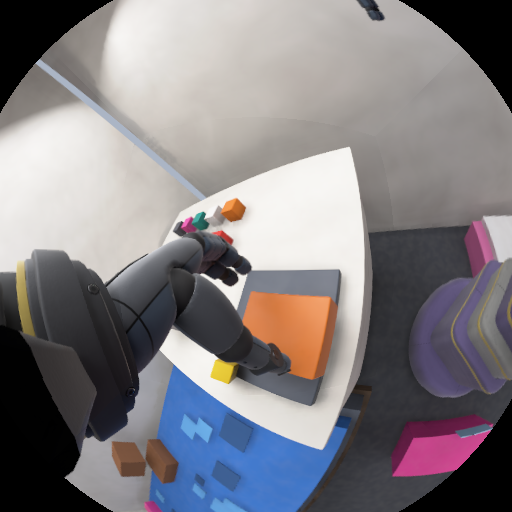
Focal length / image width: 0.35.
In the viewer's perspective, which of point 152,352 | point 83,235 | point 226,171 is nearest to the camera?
point 152,352

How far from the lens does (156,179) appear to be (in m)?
0.83

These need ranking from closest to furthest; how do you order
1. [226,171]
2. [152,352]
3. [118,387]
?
[118,387]
[152,352]
[226,171]

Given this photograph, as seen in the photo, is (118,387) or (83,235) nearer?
(118,387)

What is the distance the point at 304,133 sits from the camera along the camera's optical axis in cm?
60.1

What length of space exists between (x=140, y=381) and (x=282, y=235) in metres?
1.06

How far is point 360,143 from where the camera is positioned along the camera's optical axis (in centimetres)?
54.4

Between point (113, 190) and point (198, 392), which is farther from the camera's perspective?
point (113, 190)

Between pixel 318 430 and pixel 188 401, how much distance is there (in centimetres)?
73.9

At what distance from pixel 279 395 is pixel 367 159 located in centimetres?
87.6

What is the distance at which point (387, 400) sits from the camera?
49.0 cm

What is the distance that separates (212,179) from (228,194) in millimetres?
494

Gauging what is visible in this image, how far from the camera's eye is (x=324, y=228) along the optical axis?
0.30 m

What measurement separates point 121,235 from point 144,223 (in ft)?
0.47

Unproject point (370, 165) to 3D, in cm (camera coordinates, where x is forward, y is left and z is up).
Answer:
(61.5, -52.3, 41.4)

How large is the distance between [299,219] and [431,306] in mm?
747

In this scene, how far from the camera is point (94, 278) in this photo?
0.04m

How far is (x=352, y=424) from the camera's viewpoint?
0.31 metres

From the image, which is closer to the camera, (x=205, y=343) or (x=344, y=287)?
(x=205, y=343)

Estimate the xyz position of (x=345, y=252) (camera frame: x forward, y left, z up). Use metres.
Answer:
(0.252, -0.140, 0.005)

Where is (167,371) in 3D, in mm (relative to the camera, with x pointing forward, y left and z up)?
(798, 524, -684)

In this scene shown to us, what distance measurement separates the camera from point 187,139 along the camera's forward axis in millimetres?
749

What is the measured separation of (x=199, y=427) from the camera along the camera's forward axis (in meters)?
0.46
